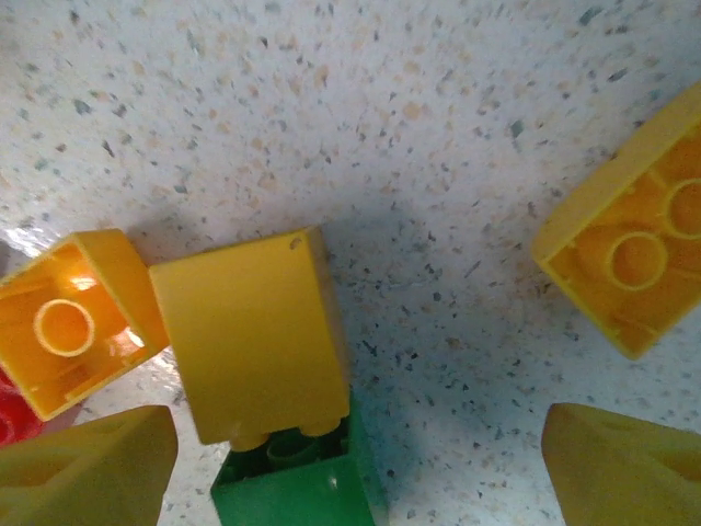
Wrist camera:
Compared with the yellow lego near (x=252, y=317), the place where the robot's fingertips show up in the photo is lower.
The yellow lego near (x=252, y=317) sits 3 cm from the gripper's fingertips.
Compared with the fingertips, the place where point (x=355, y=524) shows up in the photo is lower.
